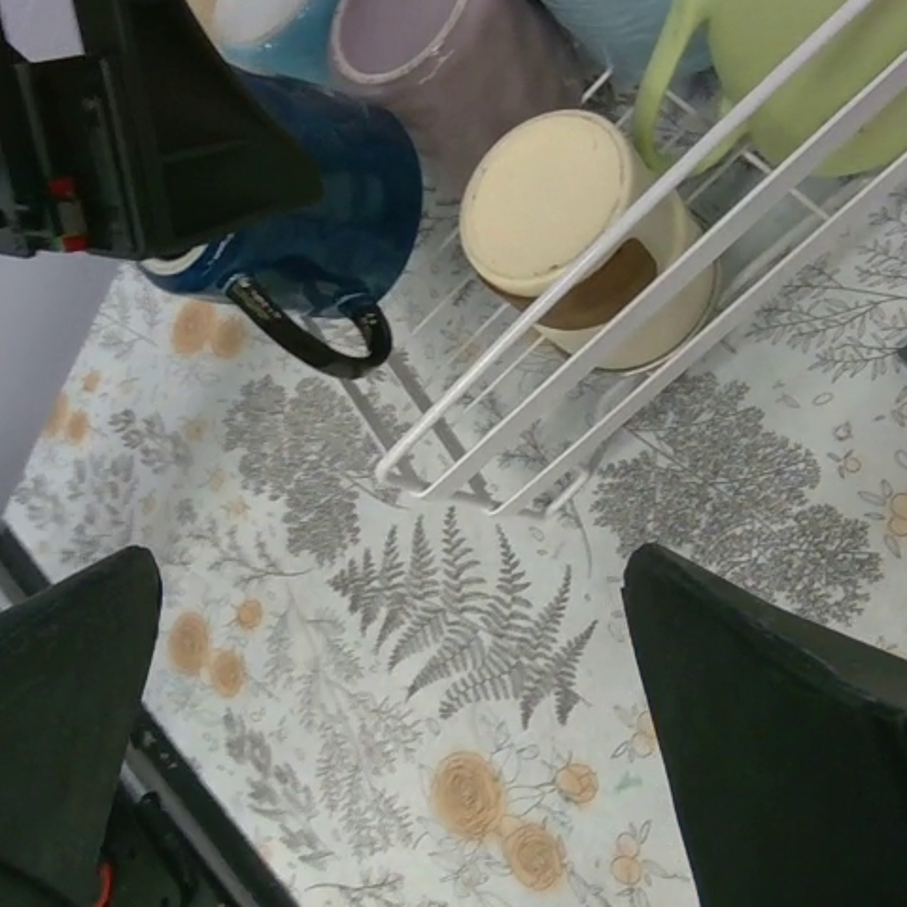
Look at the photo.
**If a laser pointer's dot moved from the pale green mug seen at [836, 84] to the mauve mug seen at [467, 65] on a screen displaying this picture, would it travel left or right? Return JSON.**
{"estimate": "left"}

**If the image were rotated 90 degrees clockwise, would the mauve mug seen at [467, 65] be above or below the pale green mug seen at [836, 84]? Return JSON.**
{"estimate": "above"}

